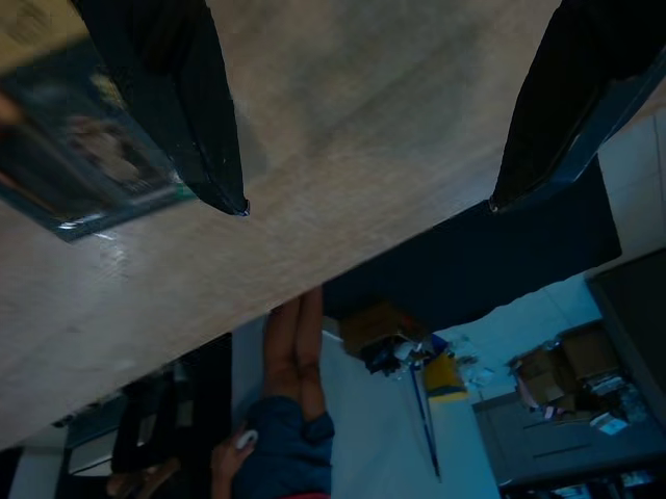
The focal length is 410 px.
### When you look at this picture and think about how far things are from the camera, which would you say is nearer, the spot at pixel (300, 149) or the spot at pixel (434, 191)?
spot at pixel (300, 149)

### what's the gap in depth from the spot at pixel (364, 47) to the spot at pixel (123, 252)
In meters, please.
0.107

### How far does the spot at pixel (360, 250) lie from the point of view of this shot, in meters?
0.364

